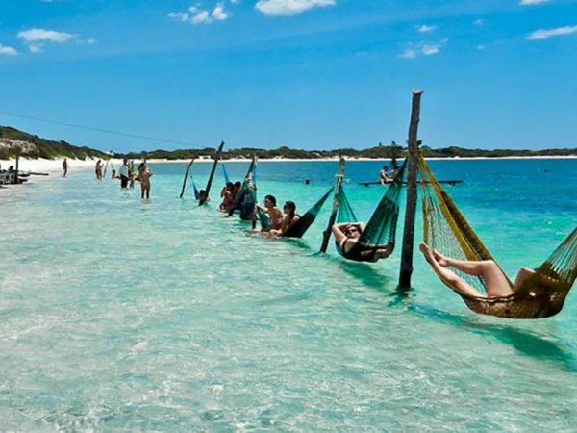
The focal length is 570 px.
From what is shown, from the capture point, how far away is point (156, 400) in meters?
3.87

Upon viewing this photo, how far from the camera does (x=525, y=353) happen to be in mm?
4875

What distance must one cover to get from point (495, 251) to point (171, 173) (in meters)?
50.4

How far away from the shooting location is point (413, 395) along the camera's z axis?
3984mm

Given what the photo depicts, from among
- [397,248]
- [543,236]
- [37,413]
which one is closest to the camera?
[37,413]

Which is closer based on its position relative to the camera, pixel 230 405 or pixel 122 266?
pixel 230 405

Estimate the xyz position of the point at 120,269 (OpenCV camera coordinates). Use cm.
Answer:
(-238, 76, 809)

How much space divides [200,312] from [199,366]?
1.52 meters

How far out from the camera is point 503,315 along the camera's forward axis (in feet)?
17.2

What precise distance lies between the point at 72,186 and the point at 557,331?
27432 millimetres

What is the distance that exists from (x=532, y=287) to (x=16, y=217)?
42.5 feet

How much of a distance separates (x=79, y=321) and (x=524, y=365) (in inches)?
160

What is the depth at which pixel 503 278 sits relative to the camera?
568 centimetres

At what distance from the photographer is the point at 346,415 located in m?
3.71

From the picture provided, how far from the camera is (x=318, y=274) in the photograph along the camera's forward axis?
316 inches

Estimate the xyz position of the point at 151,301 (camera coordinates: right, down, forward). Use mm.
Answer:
(-1532, 952, 6375)

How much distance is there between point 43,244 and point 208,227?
399 centimetres

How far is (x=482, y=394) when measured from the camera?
401cm

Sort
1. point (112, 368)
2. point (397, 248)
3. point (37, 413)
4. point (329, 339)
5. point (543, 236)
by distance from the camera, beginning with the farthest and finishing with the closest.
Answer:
point (543, 236) → point (397, 248) → point (329, 339) → point (112, 368) → point (37, 413)

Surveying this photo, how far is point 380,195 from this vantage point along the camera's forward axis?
98.9 feet

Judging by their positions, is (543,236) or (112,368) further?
(543,236)

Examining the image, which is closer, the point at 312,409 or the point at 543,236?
the point at 312,409

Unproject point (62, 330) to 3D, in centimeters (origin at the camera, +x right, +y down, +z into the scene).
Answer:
(-209, 105, 527)
